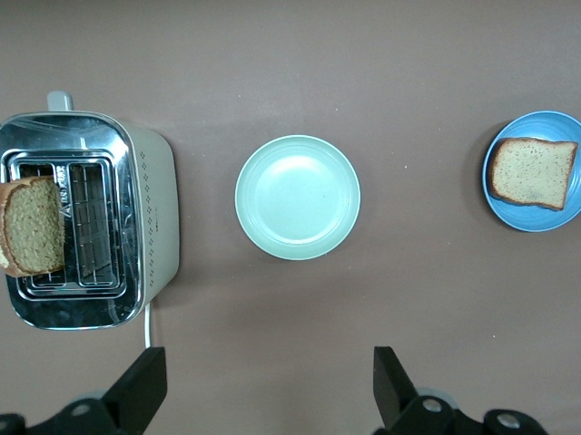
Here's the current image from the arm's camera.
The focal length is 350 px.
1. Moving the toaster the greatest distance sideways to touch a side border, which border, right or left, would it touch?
Right.
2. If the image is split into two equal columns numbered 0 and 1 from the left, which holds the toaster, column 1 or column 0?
Column 0.
